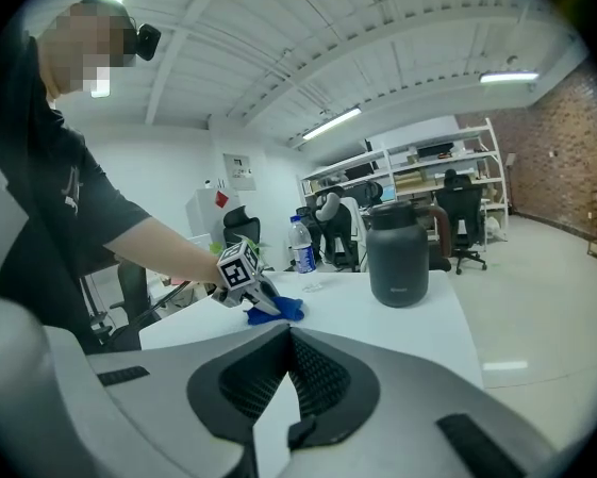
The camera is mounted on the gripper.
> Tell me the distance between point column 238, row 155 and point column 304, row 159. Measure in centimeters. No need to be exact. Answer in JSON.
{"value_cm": 211}
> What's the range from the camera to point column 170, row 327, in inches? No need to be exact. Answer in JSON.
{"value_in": 15}
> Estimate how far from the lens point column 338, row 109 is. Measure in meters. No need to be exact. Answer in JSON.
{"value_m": 2.58}
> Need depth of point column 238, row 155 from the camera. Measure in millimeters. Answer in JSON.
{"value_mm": 2327}
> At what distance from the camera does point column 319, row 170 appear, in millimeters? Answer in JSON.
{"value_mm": 3423}
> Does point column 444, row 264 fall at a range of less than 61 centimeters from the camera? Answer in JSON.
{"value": false}
